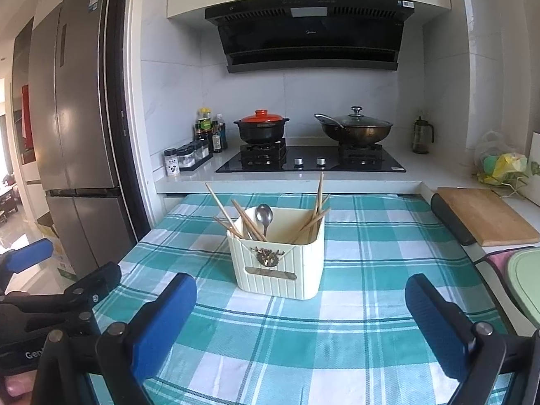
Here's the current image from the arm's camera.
The physical width of the red-lidded pot comes out to 19.9 centimeters.
The wooden cutting board @ (x=481, y=210) is at a depth of 55.5 centimeters.
In this image, the depth of the fridge is roughly 97.6 centimeters.
